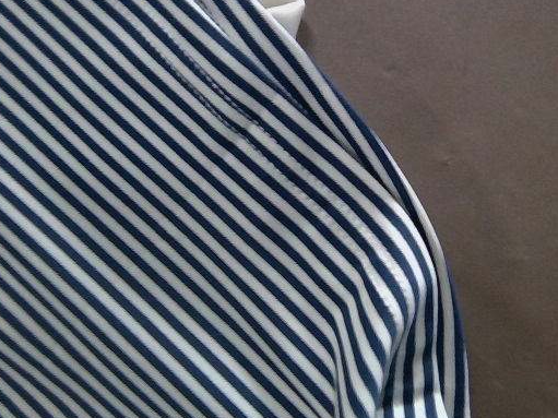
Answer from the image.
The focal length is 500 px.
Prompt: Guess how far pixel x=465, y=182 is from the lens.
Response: 168 mm

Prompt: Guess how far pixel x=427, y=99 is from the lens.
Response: 170 mm

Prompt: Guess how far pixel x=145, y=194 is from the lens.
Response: 172 mm

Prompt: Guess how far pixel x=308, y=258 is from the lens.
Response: 164 mm

